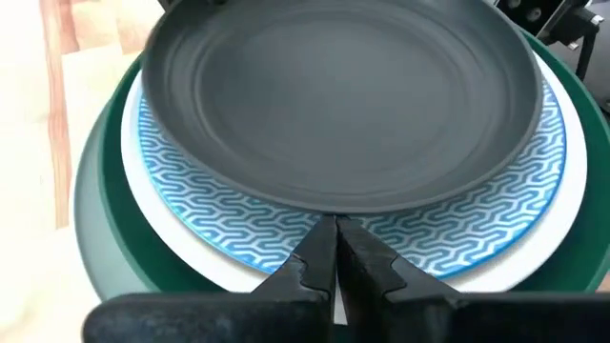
- Which is nearer to the camera, would you say: the point at (170,162) or the point at (329,238)? Answer in a sentence.
- Of the point at (170,162) and the point at (329,238), the shallower in depth is the point at (329,238).
- Is the point at (122,281) set back farther from the camera than the point at (148,108)? Write 1 for yes and 0 for no.
- 0
- Determine whether the point at (199,228) is located at a distance greater than 5 centimeters from the camera. Write 1 for yes and 0 for no.
- 1
